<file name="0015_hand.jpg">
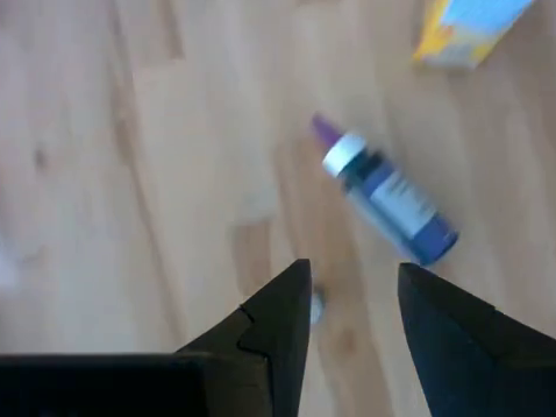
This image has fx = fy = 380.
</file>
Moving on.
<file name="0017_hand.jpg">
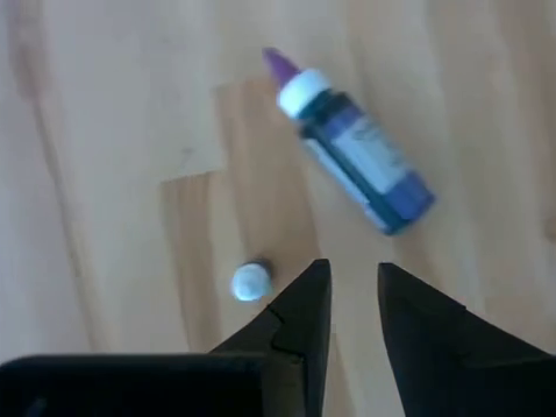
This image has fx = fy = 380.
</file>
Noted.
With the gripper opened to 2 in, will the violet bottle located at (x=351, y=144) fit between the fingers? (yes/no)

yes

